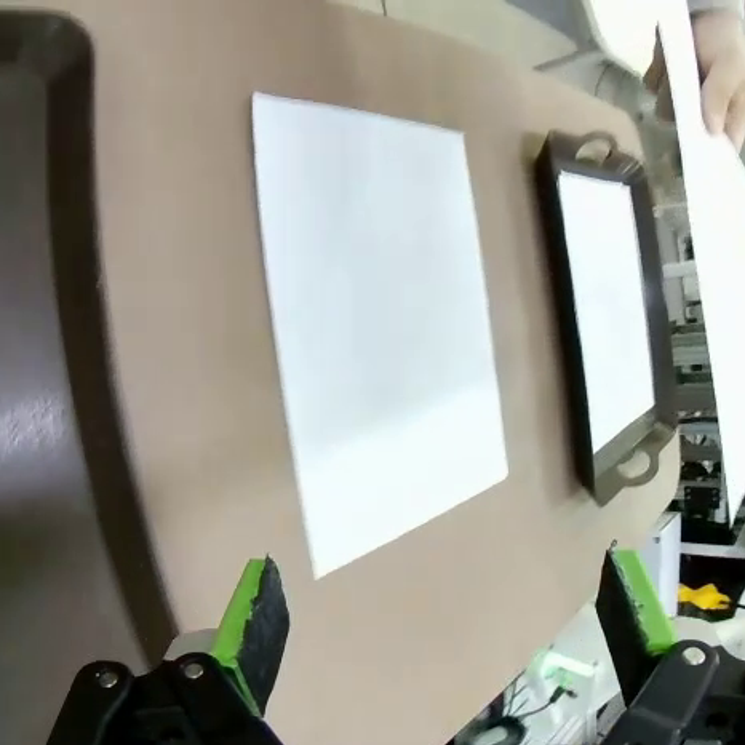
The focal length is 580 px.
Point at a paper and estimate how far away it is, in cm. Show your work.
Pixel: (366, 207)
Opposite edges: (352, 110), (409, 530)
Size in the image = sqrt((409 - 352)^2 + (530 - 110)^2) = 424 px
Actual size: about 30.0 cm
Depth = focal length * actual size / size in the image = 580 * 30.0 / 424 = 41.0 cm
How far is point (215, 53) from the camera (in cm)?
28.7
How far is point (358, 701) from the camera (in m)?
0.365
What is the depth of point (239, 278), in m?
0.307
